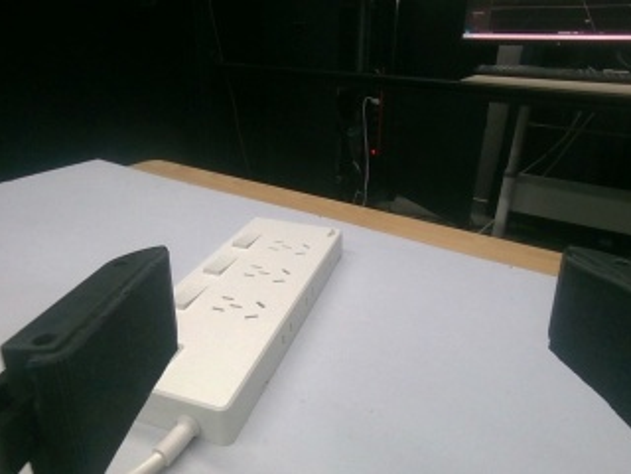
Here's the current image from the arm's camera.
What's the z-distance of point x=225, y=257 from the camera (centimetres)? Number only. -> 33.3
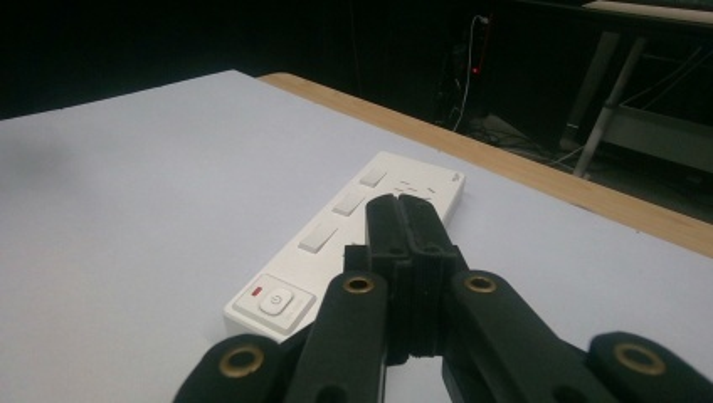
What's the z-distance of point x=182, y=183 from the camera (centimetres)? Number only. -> 33.8
